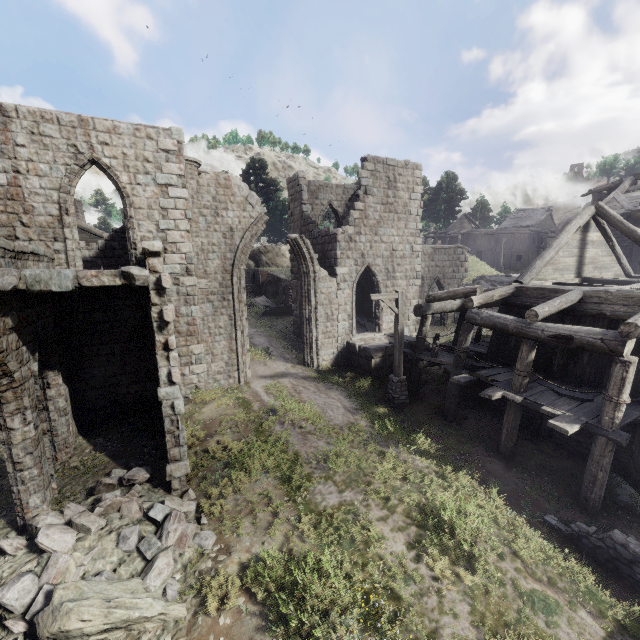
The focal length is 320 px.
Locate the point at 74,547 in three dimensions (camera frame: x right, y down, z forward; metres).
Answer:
(-5.05, 4.68, 6.58)

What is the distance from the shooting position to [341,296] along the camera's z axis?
56.2ft

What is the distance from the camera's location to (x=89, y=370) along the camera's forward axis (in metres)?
11.8

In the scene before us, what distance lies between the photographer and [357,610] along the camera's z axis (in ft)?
19.5

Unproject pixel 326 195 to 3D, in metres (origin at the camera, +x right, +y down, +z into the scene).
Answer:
(0.45, -8.60, 22.11)

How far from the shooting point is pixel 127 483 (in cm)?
861

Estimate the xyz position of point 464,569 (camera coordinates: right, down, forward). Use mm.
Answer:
(3043, 5254, 6738)

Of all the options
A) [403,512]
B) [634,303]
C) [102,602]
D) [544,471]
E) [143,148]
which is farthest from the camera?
[143,148]

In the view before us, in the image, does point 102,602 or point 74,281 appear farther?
point 74,281

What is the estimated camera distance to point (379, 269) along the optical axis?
18.1 m

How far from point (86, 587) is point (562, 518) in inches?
417

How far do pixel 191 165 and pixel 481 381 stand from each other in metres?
13.6

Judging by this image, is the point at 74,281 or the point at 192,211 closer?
the point at 74,281

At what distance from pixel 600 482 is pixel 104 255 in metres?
21.0

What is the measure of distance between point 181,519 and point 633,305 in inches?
514

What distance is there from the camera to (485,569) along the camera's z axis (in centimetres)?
665

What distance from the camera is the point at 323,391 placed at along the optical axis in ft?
46.8

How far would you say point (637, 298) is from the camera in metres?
8.95

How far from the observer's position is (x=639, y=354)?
8.96 meters

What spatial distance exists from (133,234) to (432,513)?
13186 mm

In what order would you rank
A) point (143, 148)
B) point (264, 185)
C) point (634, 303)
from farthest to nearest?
point (264, 185), point (143, 148), point (634, 303)

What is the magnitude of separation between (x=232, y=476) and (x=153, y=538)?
2528mm

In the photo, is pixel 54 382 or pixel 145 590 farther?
pixel 54 382
